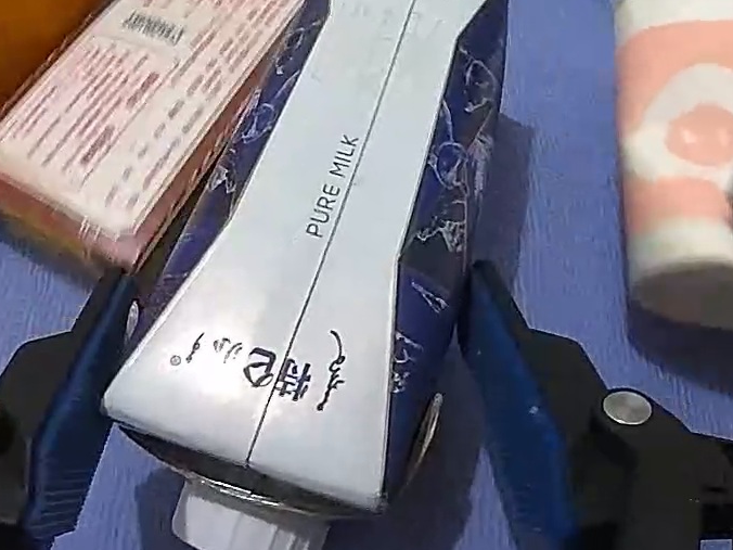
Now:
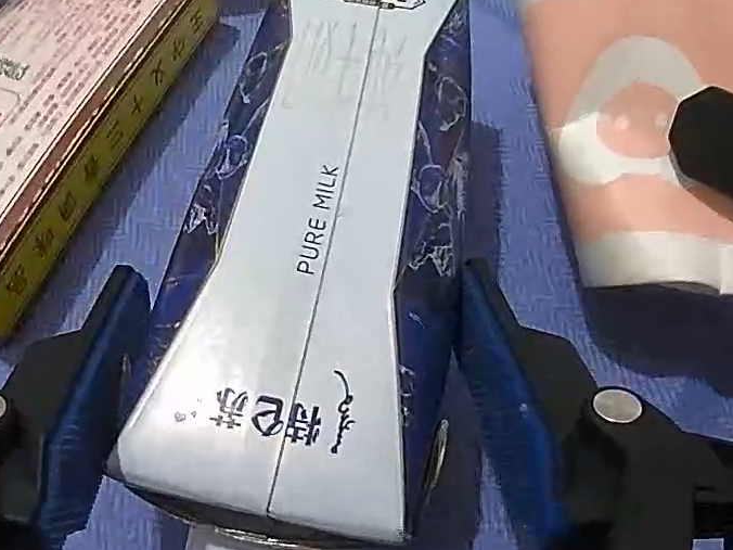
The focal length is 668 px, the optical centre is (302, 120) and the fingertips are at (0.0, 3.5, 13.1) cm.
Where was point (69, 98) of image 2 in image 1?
[234, 64]
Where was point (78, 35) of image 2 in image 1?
[235, 2]
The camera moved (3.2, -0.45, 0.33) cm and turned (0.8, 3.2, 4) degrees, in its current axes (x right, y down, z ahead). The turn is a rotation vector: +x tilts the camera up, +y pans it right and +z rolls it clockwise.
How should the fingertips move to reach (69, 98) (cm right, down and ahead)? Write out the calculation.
In image 1: (234, 64)
Lens distortion: too large to triangulate
Depth ≈ 16.5 cm
Right of the camera ≈ -6.0 cm
Down from the camera ≈ -0.6 cm
From the fingertips = (right, down, depth) − fingertips = (-6.0, -0.6, 16.5) − (0.0, 3.5, 13.1) = (-6.0, -4.1, 3.4) cm
If I closed now, would that point be between the fingertips? no
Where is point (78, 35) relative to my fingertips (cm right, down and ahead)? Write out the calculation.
In image 1: (235, 2)
Lens distortion: too large to triangulate
Depth ≈ 18.0 cm
Right of the camera ≈ -6.3 cm
Down from the camera ≈ -2.4 cm
From the fingertips = (right, down, depth) − fingertips = (-6.3, -2.4, 18.0) − (0.0, 3.5, 13.1) = (-6.3, -5.9, 4.9) cm
If I closed now, would that point be between the fingertips? no
